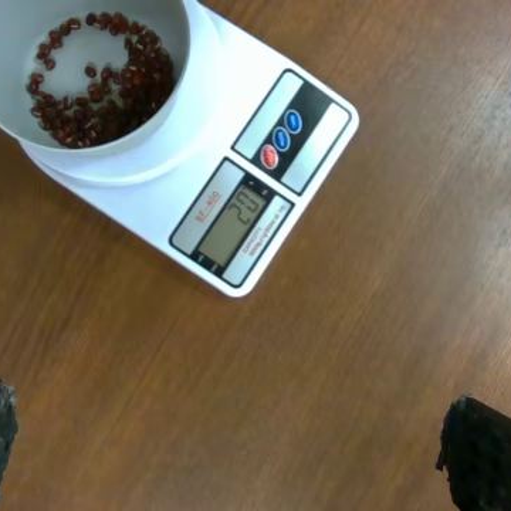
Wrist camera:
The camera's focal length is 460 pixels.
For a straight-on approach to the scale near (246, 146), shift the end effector 0.3 inches to the right and 0.2 inches up.
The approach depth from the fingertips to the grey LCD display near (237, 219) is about 8.2 inches.
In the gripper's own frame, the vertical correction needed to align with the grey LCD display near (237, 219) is 1.5 inches down.
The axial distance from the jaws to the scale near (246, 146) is 9.1 inches.
